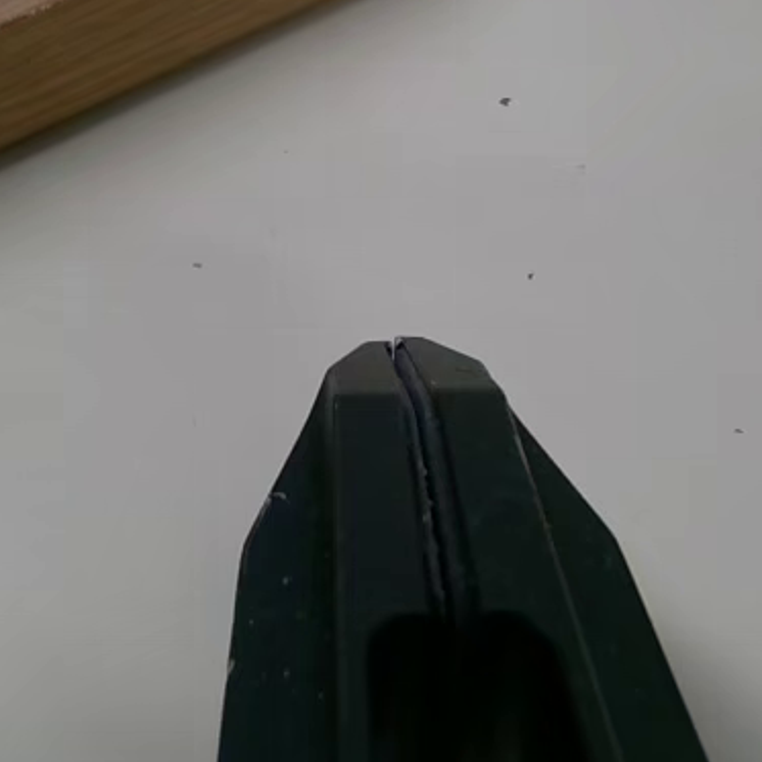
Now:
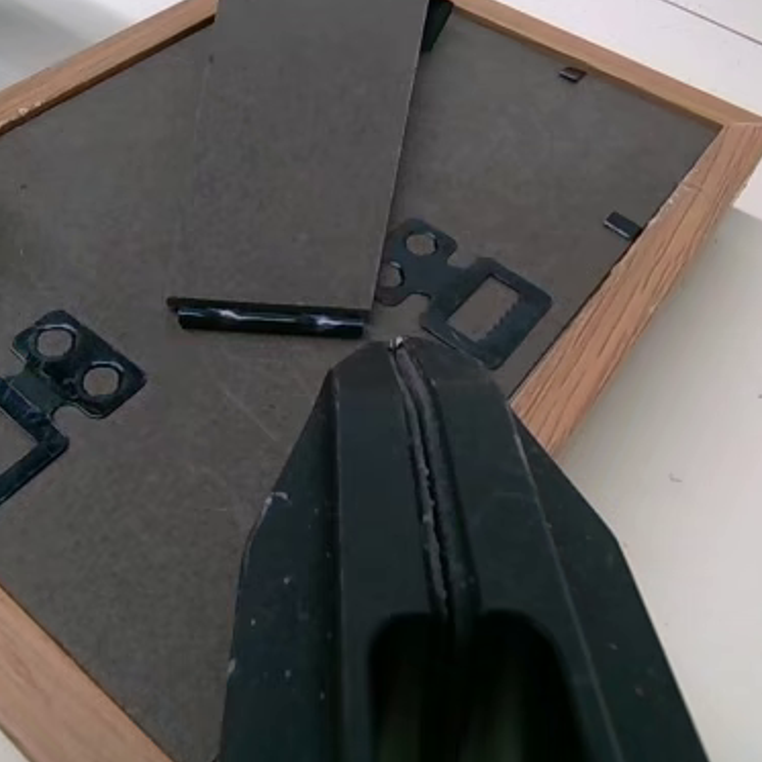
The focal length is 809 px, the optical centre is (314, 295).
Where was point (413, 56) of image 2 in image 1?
out of view
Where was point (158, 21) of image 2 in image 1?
out of view
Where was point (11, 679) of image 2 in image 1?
out of view
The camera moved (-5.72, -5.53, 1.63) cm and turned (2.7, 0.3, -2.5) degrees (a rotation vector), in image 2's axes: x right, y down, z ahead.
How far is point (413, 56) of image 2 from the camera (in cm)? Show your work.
Match in image 1: out of view, so can't triangulate
Depth by eye ≈ 17.0 cm
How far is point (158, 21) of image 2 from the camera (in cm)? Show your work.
Match in image 1: out of view, so can't triangulate
Depth by eye ≈ 18.2 cm
